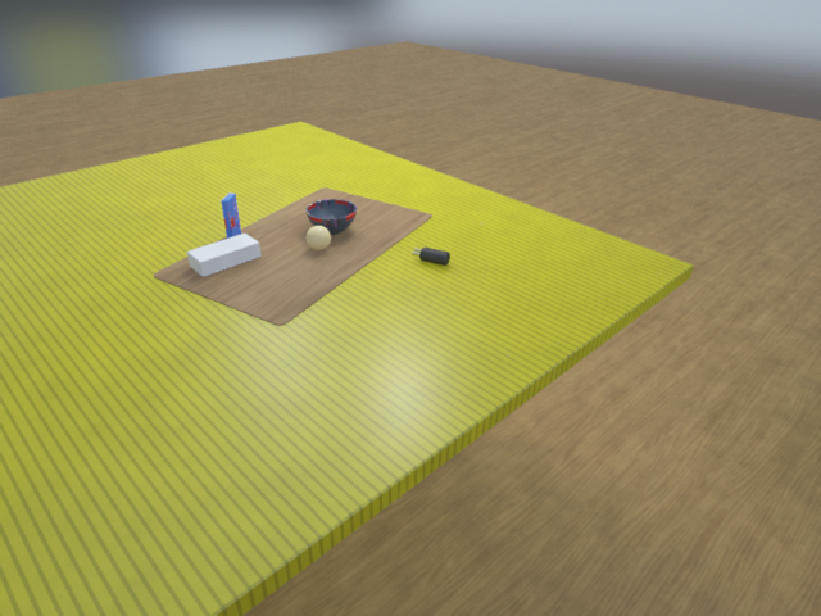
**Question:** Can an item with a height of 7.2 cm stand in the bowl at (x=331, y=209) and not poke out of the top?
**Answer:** No.

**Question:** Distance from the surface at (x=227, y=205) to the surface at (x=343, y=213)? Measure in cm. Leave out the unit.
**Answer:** 20.3

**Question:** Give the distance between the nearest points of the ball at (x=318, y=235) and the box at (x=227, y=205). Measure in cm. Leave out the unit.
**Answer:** 12.2

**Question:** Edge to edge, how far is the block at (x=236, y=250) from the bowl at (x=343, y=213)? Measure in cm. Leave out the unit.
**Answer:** 10.3

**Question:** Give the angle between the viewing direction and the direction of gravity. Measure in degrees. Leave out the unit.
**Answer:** 57

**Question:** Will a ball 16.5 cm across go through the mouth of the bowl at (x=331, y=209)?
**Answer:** No.

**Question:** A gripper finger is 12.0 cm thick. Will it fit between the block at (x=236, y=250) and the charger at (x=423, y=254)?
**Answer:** Yes.

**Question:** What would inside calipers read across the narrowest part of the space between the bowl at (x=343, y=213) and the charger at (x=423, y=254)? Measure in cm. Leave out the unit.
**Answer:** 12.7

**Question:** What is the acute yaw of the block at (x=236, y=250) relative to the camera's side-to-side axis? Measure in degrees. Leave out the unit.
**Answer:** 43

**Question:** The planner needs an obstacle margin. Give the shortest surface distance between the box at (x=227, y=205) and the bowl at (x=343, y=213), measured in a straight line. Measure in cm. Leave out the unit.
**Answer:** 11.1

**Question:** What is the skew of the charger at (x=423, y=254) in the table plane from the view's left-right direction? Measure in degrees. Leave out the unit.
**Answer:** 23

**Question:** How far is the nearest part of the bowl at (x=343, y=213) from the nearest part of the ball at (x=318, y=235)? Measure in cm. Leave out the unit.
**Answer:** 1.3

